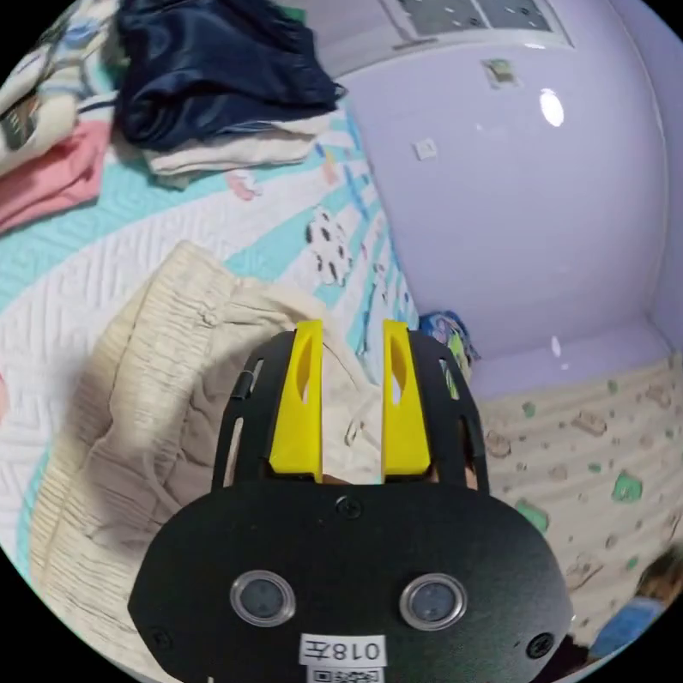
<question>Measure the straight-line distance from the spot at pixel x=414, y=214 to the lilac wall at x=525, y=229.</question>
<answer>695 millimeters</answer>
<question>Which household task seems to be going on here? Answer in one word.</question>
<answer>Folding</answer>
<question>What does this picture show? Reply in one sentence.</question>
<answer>A black gripper with yellow fingers is held over a cream garment with a gathered waistband on a patterned bedspread, with other clothes piled nearby and a pale purple wall behind.</answer>
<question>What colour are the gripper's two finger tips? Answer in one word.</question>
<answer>Yellow</answer>
